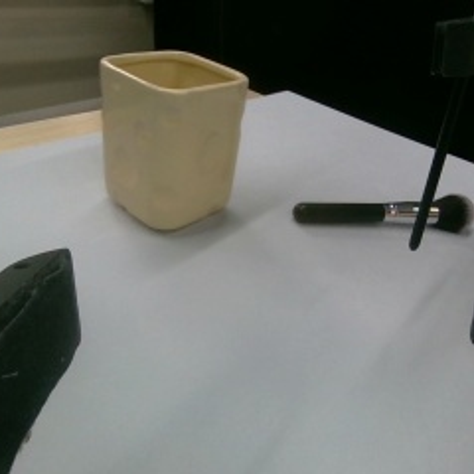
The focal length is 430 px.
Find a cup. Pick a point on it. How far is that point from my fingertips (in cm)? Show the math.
Where the fingertips would meet: at (268, 265), depth ≈ 11.4 cm
Cup: at (174, 93), depth ≈ 25.5 cm
Forward = object depth − fingertip depth = 25.5 − 11.4 = 14.1 cm
Right of the fingertips ≈ -4.4 cm
Down from the fingertips ≈ -9.3 cm
Distance = √(forward² + right² + down²) = √(14.1² + (-4.4)² + (-9.3)²) = 17.5 cm
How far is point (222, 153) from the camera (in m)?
0.308
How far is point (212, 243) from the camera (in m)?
0.319
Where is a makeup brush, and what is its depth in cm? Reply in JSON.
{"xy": [453, 210], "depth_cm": 36.8}
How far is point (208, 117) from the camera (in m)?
0.279
